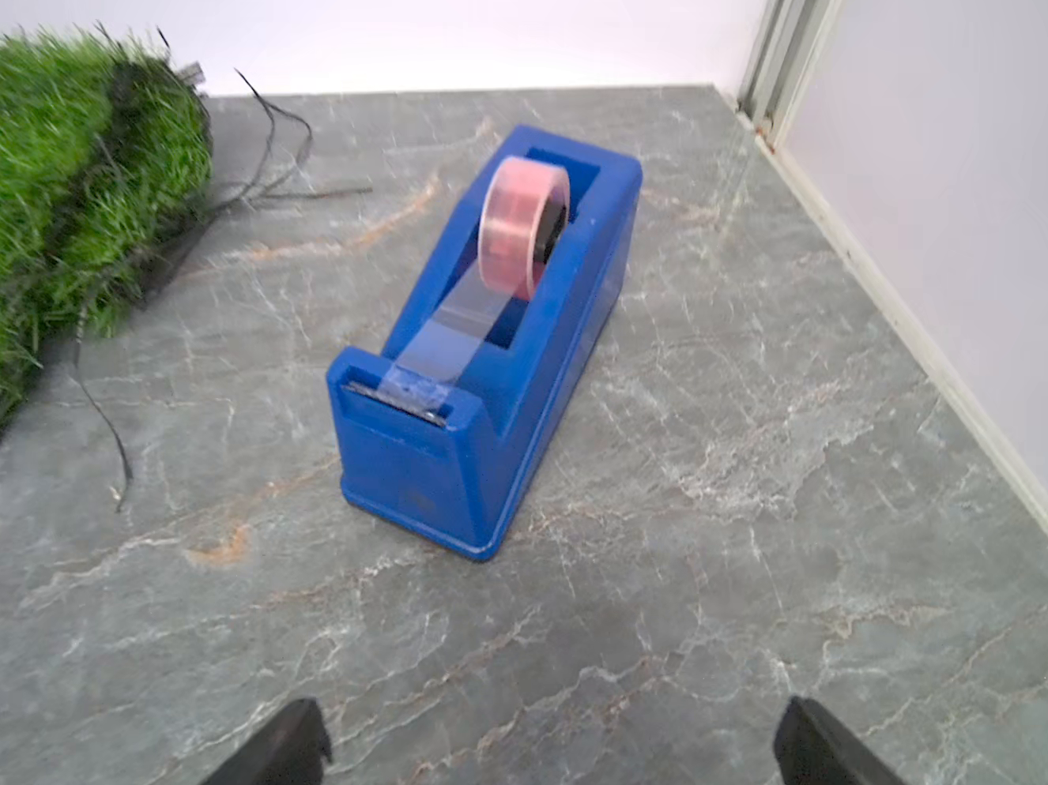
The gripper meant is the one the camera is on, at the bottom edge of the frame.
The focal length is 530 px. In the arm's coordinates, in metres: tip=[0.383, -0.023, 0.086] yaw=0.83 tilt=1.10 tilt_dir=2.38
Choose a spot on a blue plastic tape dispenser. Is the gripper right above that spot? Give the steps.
Blue plastic tape dispenser: pixel (451, 407)
Going straight down, the gripper lands at: (536, 782)
Offset right in the image: about -0.027 m
Offset up in the image: about 0.076 m
Image right, in the arm's axes = (cos(yaw), sin(yaw)) = (cos(0.83), sin(0.83)) = (0.675, 0.738)
Image up, in the arm's axes = (-sin(yaw), cos(yaw)) = (-0.738, 0.675)
Move = offset right * image right + offset up * image up = -0.027 * (0.675, 0.738) + 0.076 * (-0.738, 0.675) = (-0.074, 0.031) m
Goal = tip + move = (0.383, -0.023) + (-0.074, 0.031) = (0.309, 0.008) m
Distance to move = sqrt((-0.074)^2 + 0.031^2) = 0.080 m
Lined up (within 0.02 m)? 0.080 >= 0.02, so no
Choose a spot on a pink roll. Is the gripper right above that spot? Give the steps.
Pink roll: pixel (525, 183)
Going straight down, the gripper lands at: (536, 782)
Offset right in the image: about -0.009 m
Offset up in the image: about 0.155 m
Image right, in the arm's axes = (cos(yaw), sin(yaw)) = (cos(0.83), sin(0.83)) = (0.675, 0.738)
Image up, in the arm's axes = (-sin(yaw), cos(yaw)) = (-0.738, 0.675)
Move = offset right * image right + offset up * image up = -0.009 * (0.675, 0.738) + 0.155 * (-0.738, 0.675) = (-0.120, 0.098) m
Goal = tip + move = (0.383, -0.023) + (-0.120, 0.098) = (0.263, 0.075) m
Distance to move = sqrt((-0.120)^2 + 0.098^2) = 0.155 m
Lined up (within 0.02 m)? 0.155 >= 0.02, so no
